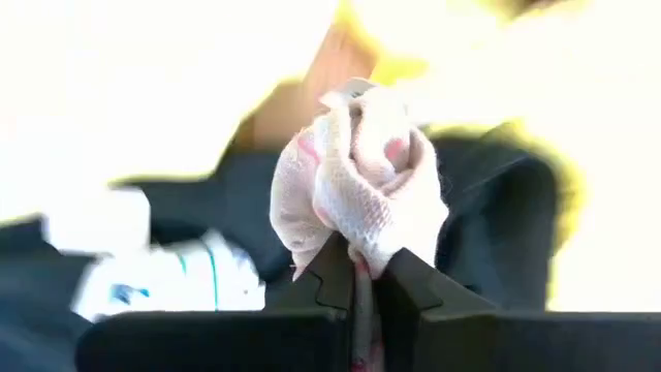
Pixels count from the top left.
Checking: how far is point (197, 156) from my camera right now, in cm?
The camera is 20.3 centimeters from point (197, 156).
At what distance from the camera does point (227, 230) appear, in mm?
The depth is 200 millimeters.
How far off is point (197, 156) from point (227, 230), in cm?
Just about 4.9 centimeters.
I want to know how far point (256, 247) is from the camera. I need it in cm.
I'd estimate 20.1 centimeters.
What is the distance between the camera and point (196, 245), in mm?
189 millimeters, roughly.
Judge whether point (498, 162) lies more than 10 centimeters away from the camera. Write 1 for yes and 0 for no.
1
